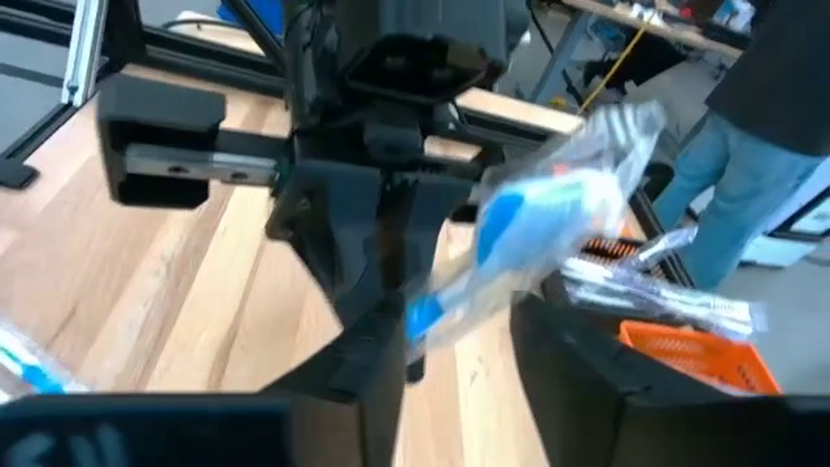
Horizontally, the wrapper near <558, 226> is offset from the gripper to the right.
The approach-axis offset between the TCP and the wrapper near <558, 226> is 0.007 metres.
